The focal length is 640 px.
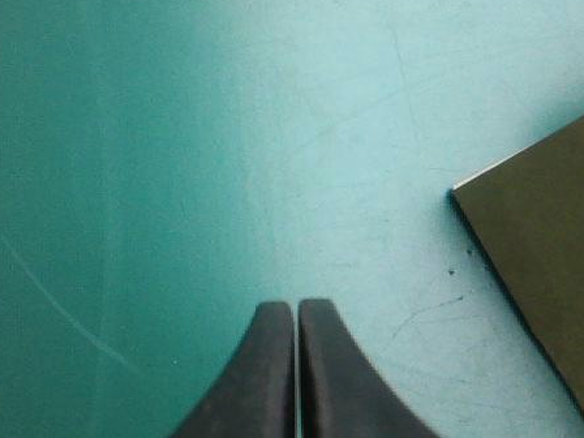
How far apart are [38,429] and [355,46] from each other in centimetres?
23.4

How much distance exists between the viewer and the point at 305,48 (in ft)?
1.072

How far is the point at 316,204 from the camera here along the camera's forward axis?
314 millimetres

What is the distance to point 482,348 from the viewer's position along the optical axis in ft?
1.011

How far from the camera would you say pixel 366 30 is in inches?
13.03

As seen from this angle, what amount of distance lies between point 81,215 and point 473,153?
0.637ft

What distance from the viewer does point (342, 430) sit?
0.252 feet

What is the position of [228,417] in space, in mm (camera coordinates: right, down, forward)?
(-8, 24, 81)

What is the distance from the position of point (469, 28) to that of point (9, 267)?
0.257 meters

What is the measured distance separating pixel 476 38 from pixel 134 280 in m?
0.212

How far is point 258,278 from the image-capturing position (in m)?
0.306

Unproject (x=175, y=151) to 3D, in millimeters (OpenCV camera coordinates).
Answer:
(-57, -33, 313)

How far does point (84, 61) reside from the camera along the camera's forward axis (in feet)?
1.043

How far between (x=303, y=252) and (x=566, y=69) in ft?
0.553

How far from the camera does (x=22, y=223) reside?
0.994 ft

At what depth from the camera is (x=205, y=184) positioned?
1.022ft

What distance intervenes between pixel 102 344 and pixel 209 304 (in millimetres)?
51

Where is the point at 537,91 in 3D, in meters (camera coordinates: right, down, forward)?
(0.127, -0.066, 0.332)
